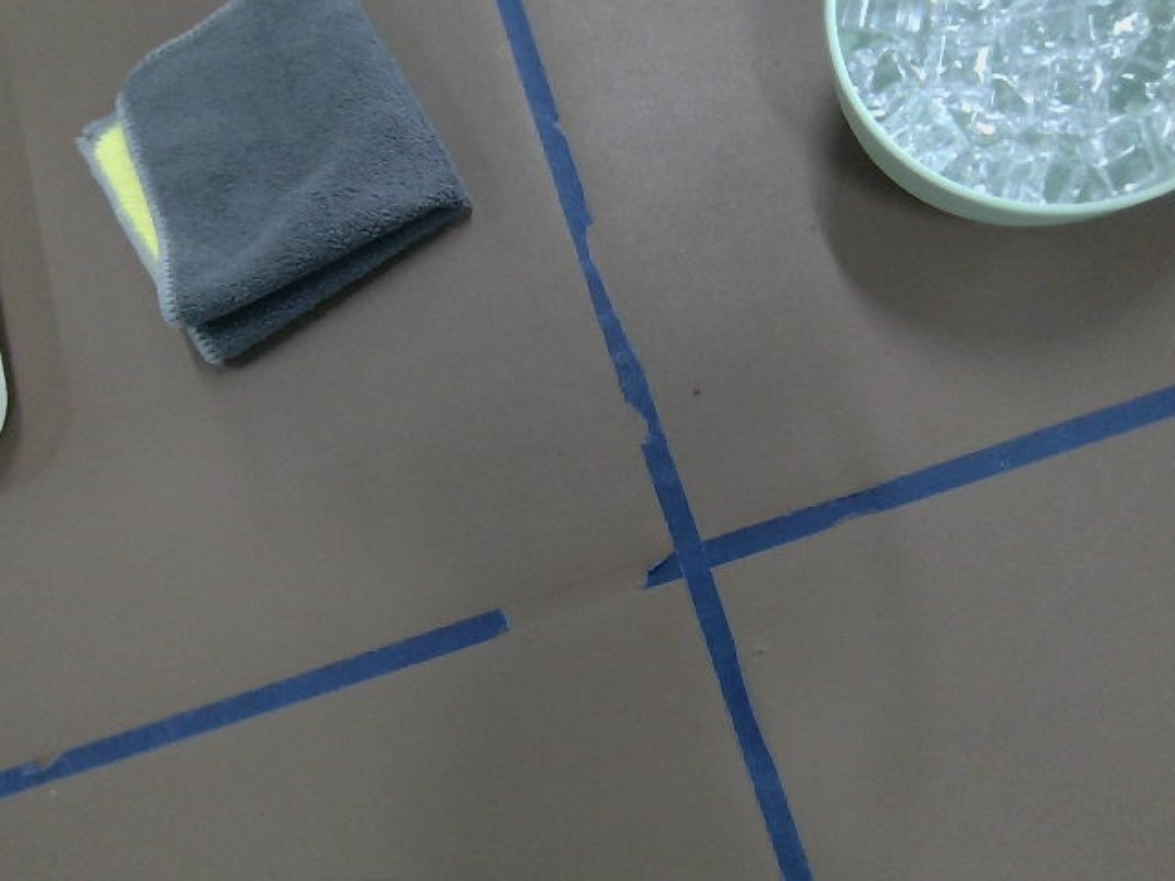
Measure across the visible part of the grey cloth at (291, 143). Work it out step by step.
Real size ≈ 12.8 cm
Edges: (133, 244), (401, 73)
Apparent size = √((401 - 133)² + (244 - 73)²) = 318 px
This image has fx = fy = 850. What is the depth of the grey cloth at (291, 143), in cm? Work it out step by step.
Distance from the camera = focal length · real size / apparent size = 850 · 12.8 / 318 = 34.2 cm
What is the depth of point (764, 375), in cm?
31.0
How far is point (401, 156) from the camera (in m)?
0.323
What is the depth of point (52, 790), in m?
0.329
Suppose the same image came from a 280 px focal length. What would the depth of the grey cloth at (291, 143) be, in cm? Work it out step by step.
Distance from the camera = focal length · real size / apparent size = 280 · 12.8 / 318 = 11.3 cm
